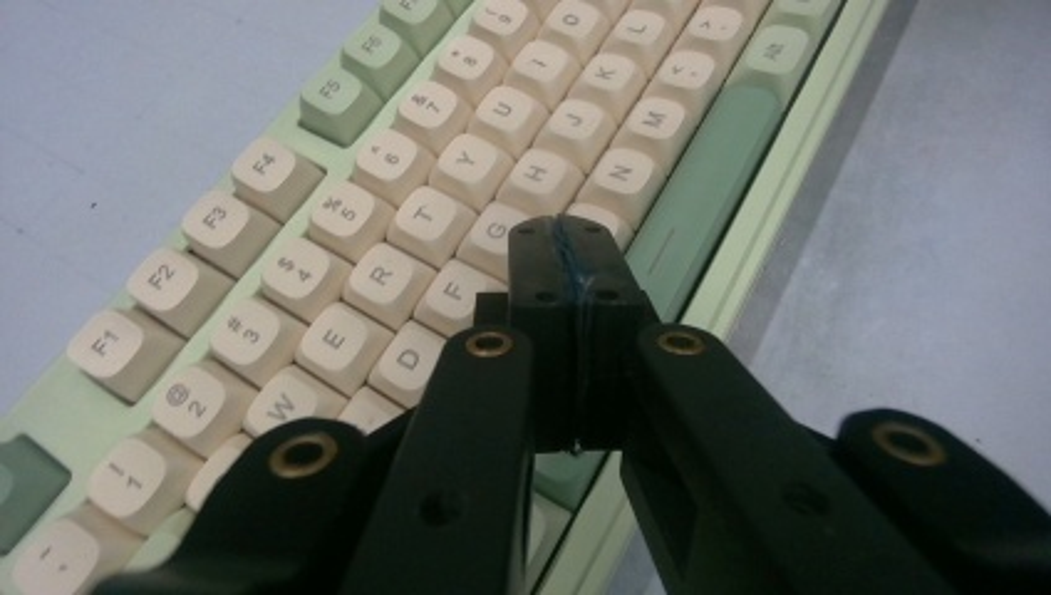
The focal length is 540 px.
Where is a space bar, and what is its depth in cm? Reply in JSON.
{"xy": [670, 254], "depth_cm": 12.4}
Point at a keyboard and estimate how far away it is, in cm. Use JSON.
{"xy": [492, 112], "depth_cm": 14.6}
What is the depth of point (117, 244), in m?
0.19
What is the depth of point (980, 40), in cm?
17.1
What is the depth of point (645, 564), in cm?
12.1
